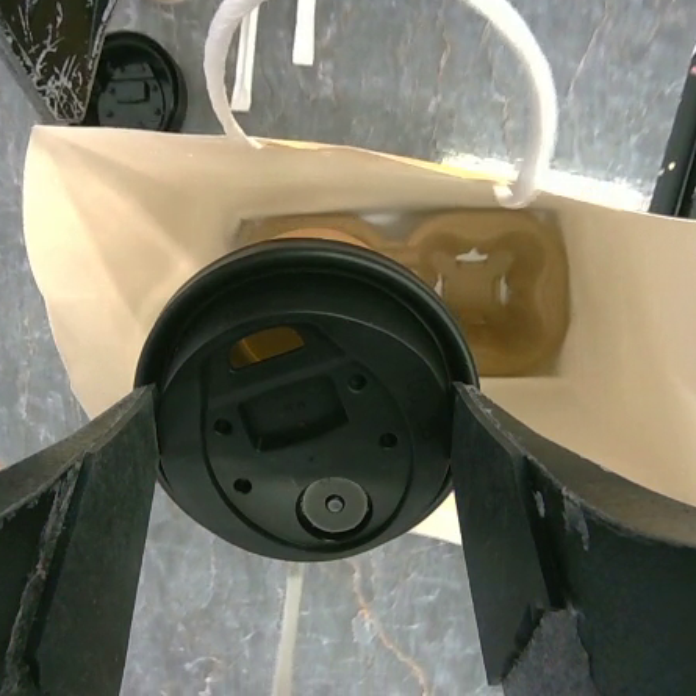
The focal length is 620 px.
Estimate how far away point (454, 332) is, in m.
0.15
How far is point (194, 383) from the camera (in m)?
0.14
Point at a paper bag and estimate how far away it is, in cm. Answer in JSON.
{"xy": [88, 204], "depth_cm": 20.4}
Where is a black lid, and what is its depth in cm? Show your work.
Location: (307, 449)
Endpoints: (261, 554), (340, 245)
Span in pixels = sqrt((340 - 261)^2 + (554 - 245)^2) = 319 px
Actual span ≈ 8.1 cm
Distance from the camera = focal length * actual span / span in pixels = 620 * 8.1 / 319 = 15.7 cm
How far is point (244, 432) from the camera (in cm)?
14.6
